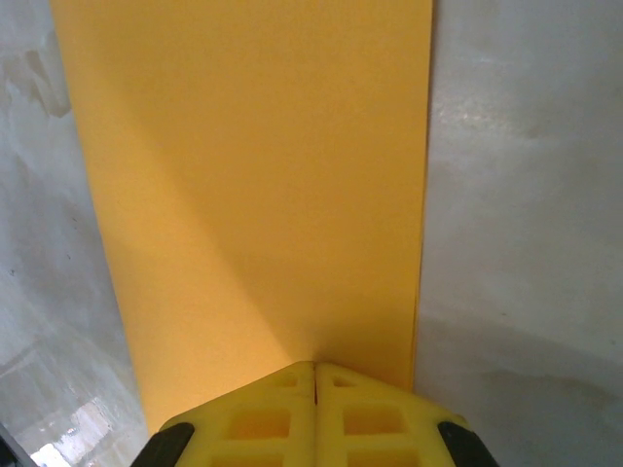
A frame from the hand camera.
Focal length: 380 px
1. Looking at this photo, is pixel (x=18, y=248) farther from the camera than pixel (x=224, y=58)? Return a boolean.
True
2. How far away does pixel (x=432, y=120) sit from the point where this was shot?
6.3 cm
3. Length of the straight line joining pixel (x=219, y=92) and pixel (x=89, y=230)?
8.5 cm
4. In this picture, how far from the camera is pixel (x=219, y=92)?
8.5 cm
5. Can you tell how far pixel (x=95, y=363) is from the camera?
16.8 cm
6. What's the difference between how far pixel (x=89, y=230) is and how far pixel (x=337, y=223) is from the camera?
5.9 cm
